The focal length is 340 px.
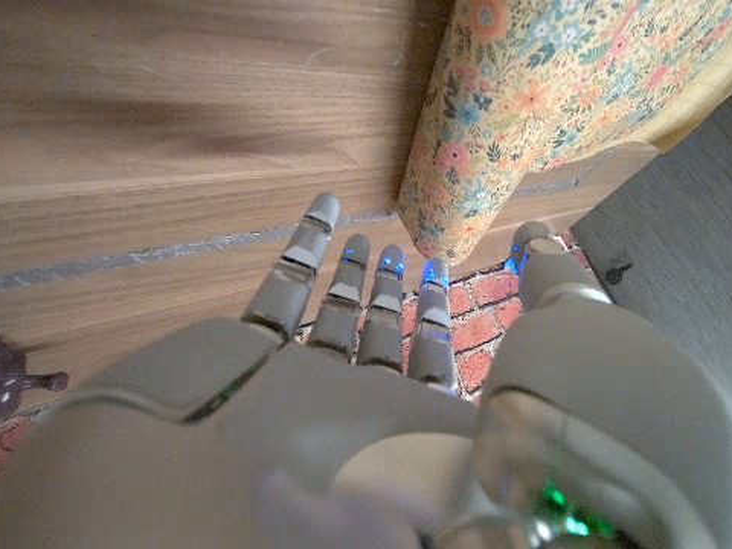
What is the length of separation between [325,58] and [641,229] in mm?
1984

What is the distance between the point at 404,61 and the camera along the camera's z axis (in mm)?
231

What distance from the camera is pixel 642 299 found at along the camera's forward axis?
5.311 feet

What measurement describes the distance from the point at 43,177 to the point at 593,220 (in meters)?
2.163

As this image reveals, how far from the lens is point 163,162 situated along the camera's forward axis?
0.763 feet

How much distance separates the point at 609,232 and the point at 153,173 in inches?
82.54

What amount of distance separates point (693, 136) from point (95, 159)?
201.9cm

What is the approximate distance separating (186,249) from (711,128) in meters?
1.971

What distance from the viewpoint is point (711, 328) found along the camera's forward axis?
4.487ft

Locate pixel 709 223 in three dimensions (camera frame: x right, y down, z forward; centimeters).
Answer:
(153.7, -21.4, 131.5)

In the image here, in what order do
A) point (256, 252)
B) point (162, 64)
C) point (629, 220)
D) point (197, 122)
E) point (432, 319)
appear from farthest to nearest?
point (629, 220), point (256, 252), point (197, 122), point (162, 64), point (432, 319)

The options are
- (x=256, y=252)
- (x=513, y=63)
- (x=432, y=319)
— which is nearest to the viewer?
(x=432, y=319)

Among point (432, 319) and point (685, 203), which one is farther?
point (685, 203)

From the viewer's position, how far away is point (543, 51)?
0.157 meters

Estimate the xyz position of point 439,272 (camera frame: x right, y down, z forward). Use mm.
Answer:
(38, -1, 168)

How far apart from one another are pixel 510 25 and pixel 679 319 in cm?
202.5

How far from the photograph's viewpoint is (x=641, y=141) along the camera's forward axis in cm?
48.3

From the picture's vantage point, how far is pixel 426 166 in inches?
10.13

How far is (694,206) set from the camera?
1.358 m

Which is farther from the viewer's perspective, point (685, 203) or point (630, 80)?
point (685, 203)

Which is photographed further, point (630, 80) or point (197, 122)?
point (630, 80)

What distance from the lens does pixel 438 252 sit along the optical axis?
0.319 metres

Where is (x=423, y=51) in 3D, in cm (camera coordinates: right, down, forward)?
(4.0, -13.8, 22.9)
